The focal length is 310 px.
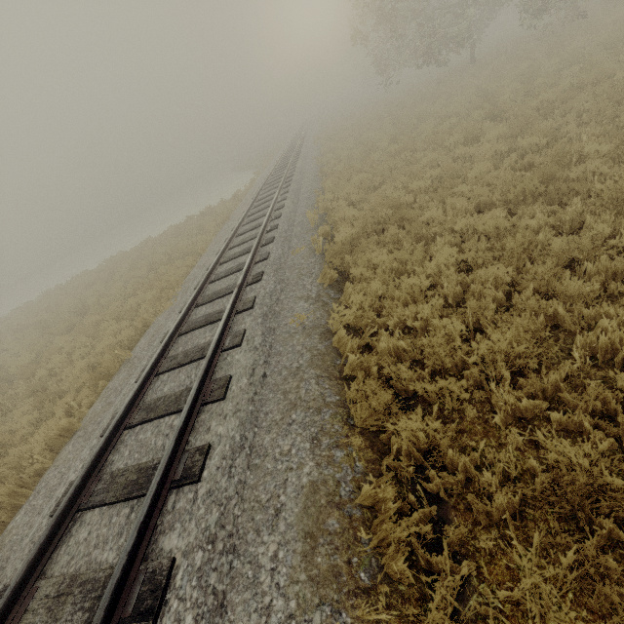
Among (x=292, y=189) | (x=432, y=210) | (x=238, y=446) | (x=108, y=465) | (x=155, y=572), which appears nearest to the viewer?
(x=155, y=572)

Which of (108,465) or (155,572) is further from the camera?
(108,465)

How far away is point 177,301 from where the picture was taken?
970cm

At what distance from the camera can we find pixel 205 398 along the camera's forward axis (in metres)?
4.85

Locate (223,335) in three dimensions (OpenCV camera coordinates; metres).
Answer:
(-1.74, 0.47, 6.14)

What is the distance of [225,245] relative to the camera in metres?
11.1

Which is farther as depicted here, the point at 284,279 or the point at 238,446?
the point at 284,279

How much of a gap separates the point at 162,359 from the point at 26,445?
3691 millimetres

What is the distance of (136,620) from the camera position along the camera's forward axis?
9.05 feet

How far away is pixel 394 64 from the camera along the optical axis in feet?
77.5

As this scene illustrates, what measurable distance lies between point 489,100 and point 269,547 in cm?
1591

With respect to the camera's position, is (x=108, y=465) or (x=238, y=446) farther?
(x=108, y=465)

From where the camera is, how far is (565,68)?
12.6 metres

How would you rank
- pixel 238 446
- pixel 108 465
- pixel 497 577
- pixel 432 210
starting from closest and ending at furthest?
pixel 497 577
pixel 238 446
pixel 108 465
pixel 432 210

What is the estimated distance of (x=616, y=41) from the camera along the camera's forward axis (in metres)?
11.7

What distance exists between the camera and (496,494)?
257 cm

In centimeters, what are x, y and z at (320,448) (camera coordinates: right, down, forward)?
(10, 159, 362)

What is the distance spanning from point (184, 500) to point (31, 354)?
1317cm

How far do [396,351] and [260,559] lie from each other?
3.01 metres

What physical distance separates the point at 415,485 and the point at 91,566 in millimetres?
3682

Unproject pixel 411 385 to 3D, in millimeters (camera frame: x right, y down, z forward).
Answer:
(1336, 984, 4172)

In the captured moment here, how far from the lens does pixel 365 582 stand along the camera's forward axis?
104 inches
